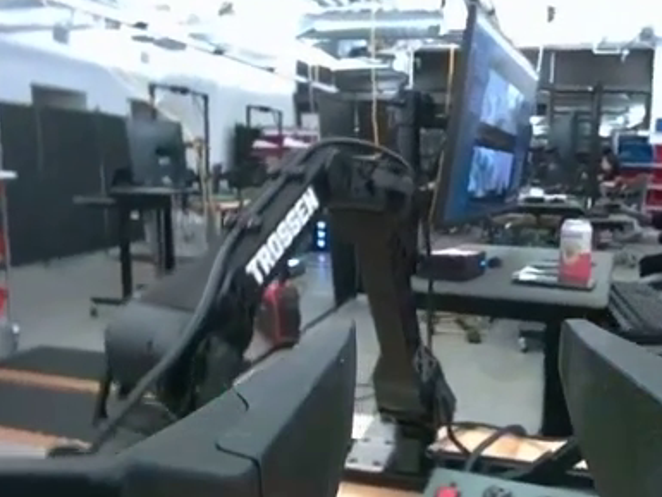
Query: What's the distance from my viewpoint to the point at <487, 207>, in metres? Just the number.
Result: 1.333
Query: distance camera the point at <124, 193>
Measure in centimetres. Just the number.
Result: 478.3
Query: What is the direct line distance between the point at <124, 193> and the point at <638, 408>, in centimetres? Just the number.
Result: 501.8
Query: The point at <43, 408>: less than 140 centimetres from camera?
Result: No
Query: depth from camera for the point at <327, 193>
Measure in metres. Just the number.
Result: 0.484
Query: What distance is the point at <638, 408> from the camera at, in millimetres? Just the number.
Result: 76
